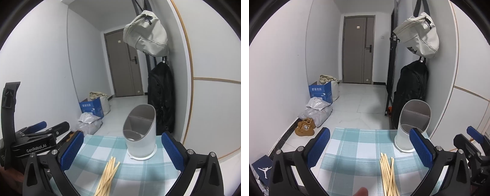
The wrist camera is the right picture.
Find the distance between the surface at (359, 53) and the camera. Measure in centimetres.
212.7 centimetres
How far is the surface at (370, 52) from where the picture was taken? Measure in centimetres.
211.6 centimetres
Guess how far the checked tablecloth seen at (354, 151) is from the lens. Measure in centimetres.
30.9 centimetres
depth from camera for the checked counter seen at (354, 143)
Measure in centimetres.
34.2 centimetres
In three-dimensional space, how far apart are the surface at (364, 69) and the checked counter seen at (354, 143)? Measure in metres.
2.250 metres
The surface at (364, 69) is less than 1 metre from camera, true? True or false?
False
